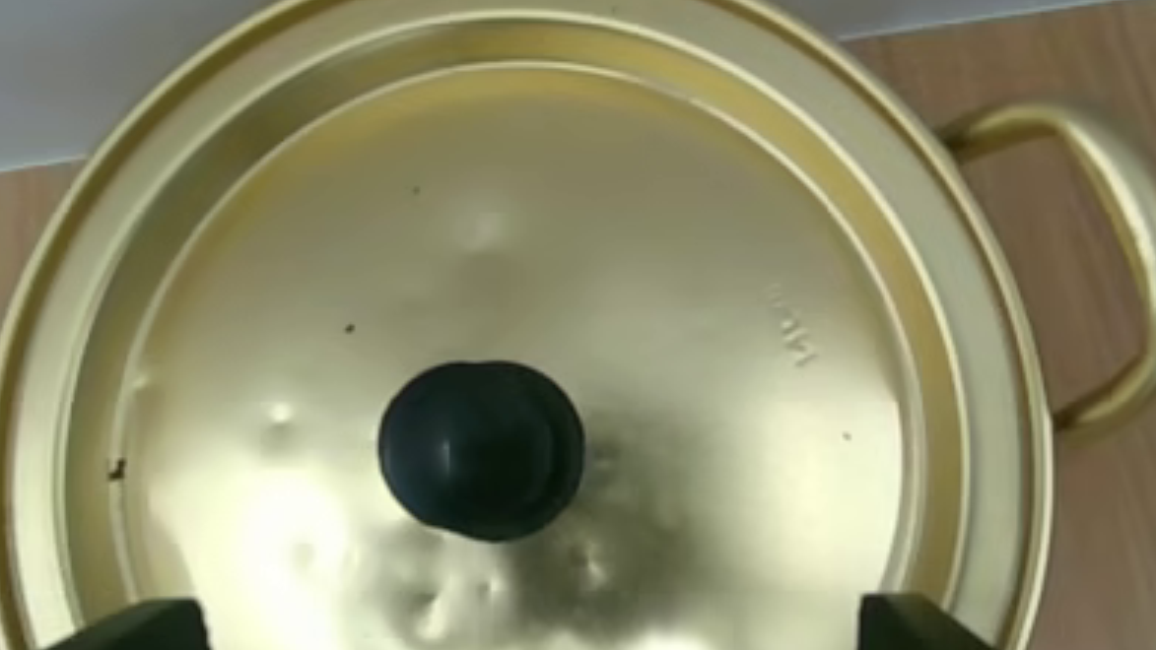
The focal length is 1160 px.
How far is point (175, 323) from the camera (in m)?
0.19
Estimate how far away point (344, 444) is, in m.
0.18
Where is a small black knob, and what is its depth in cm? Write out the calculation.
Pixel: (477, 441)
Endpoints: (379, 452), (583, 452)
Size in pixels = 583 − 379 = 204 px
Real size ≈ 2.9 cm
Depth = focal length × real size / size in pixels = 1160 × 2.9 / 204 = 16.5 cm
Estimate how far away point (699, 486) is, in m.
0.18
